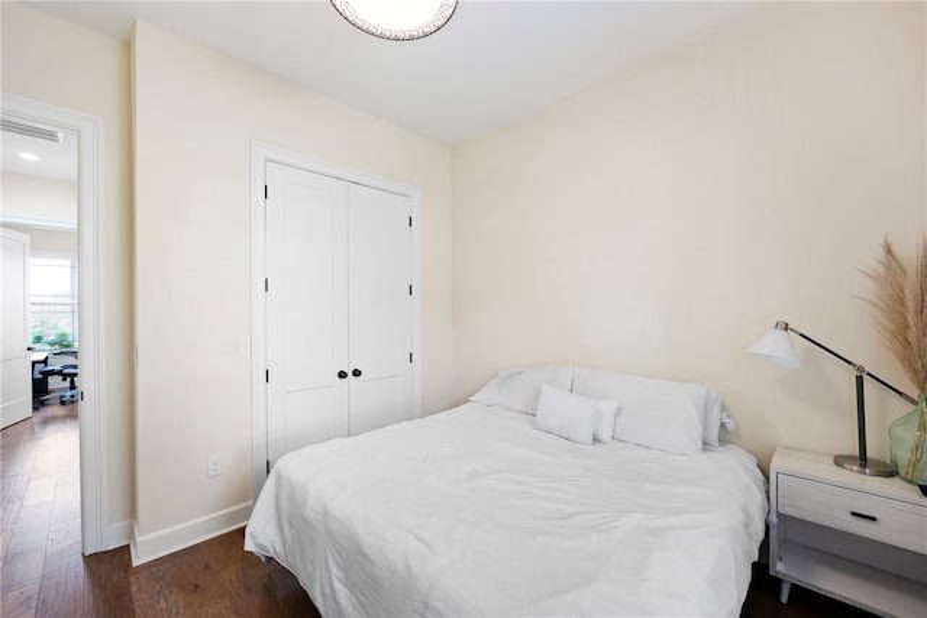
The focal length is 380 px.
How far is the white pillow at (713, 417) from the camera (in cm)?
194.0
